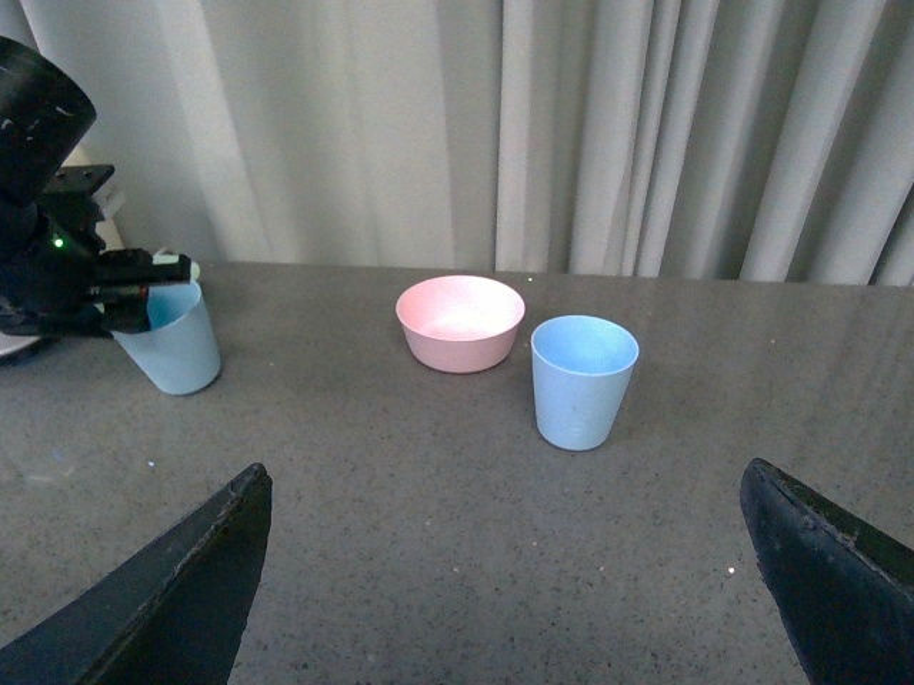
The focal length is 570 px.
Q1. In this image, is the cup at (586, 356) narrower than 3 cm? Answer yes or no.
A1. No.

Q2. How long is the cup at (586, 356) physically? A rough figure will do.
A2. 10 cm.

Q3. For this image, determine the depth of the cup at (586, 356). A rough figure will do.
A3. 46 cm.

